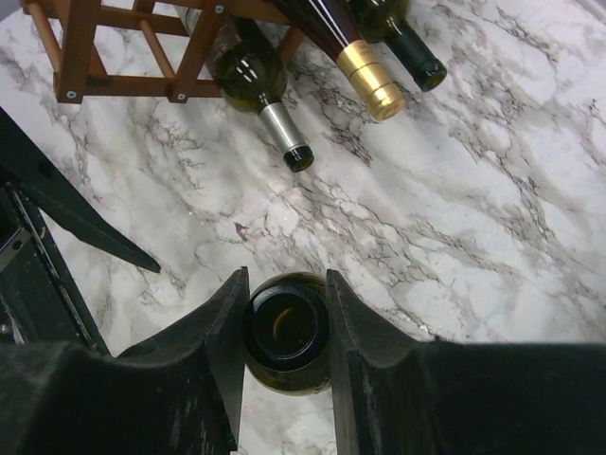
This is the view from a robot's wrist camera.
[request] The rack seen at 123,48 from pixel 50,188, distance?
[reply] 0.433m
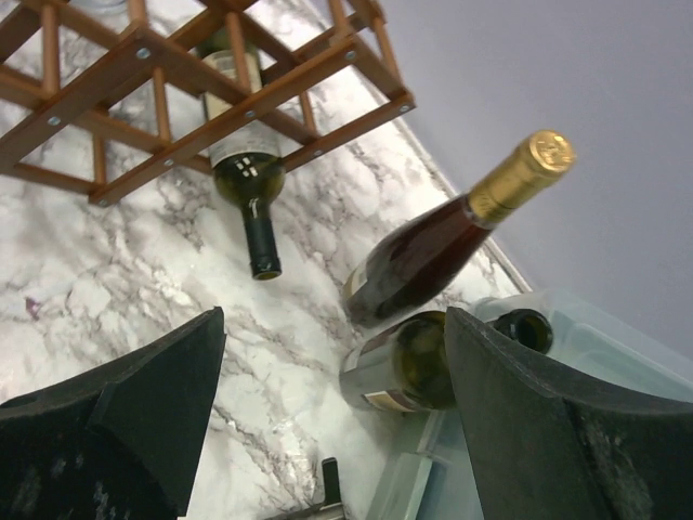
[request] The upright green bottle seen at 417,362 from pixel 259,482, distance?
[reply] 0.237m
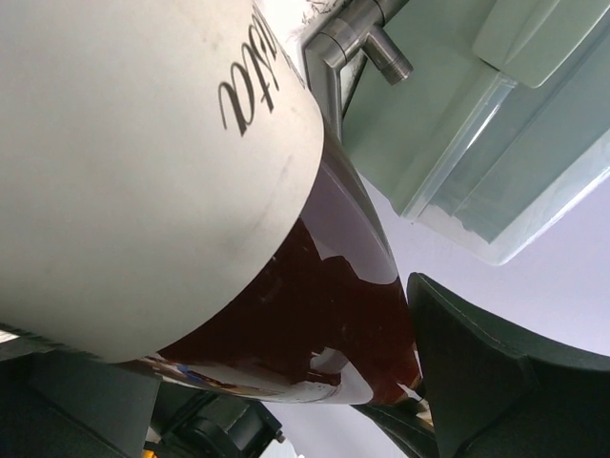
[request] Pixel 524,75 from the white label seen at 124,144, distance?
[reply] 0.277m
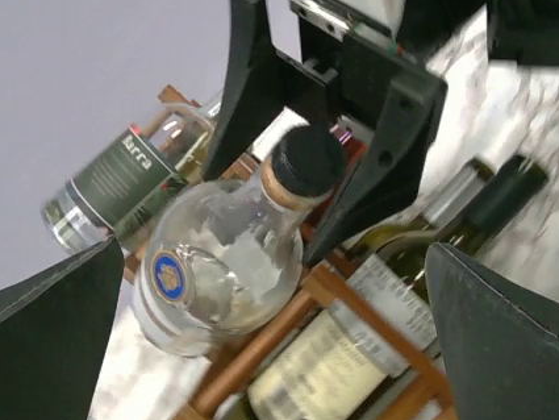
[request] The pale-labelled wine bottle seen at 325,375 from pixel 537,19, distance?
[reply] 0.244m
